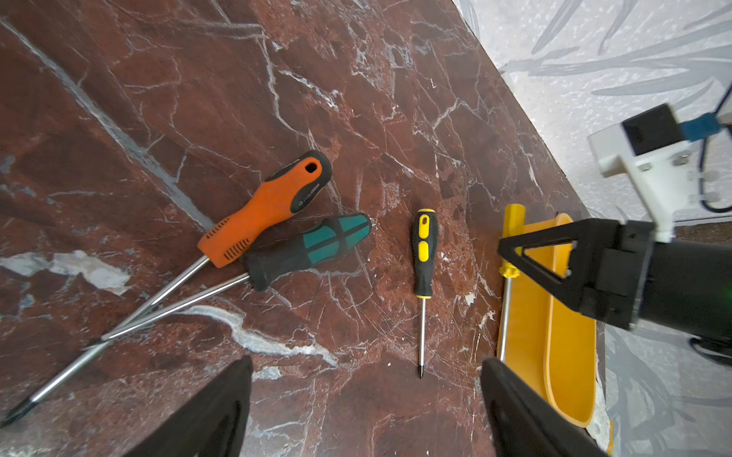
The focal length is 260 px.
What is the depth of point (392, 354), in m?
0.24
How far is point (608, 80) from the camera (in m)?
0.44
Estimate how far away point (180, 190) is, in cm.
15.8
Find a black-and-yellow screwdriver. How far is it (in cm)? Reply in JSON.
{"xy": [425, 229], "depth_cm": 25.3}
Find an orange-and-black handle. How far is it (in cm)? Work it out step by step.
Position in the image: (286, 192)
Endpoints: (205, 253), (328, 160)
Span in the image = √((328 - 205)² + (253 - 160)²) = 154 px
Physical span ≈ 9.7 cm
Depth = focal length × physical span / span in the image = 260 × 9.7 / 154 = 16.4 cm
